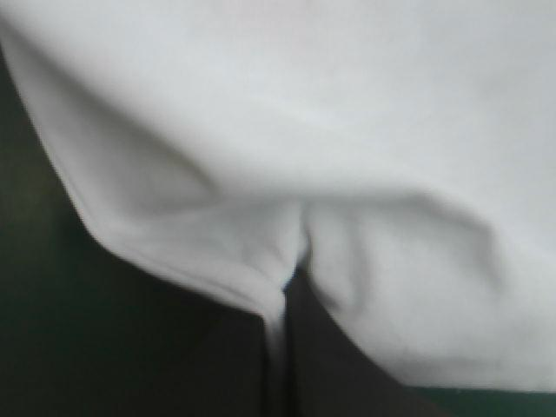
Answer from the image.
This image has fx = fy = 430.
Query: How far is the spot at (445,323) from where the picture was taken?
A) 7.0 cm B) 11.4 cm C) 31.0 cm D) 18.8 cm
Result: B
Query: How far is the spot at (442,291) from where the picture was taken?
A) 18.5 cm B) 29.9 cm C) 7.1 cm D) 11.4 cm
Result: D
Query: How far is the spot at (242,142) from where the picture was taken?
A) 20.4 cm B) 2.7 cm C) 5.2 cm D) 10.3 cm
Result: D
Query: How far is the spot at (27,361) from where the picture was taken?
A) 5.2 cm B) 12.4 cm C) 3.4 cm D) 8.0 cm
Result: B
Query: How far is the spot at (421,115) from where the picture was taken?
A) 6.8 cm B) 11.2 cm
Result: B
